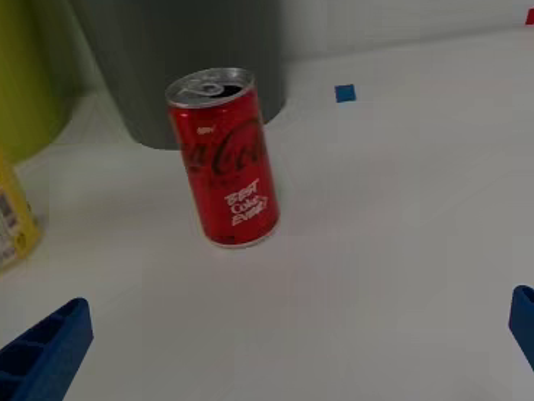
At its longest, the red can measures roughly 4.5 in.
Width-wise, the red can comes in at 1.9 in.
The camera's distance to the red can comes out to 12.7 in.
